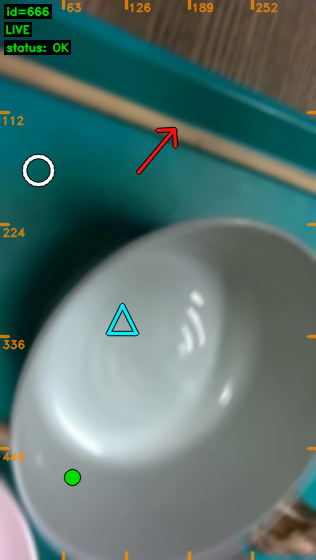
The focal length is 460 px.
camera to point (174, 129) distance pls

0.165 meters

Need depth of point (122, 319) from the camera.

0.172 meters

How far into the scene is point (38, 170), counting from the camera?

0.156 meters

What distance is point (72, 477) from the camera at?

0.157 meters

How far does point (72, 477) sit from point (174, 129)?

0.126 meters

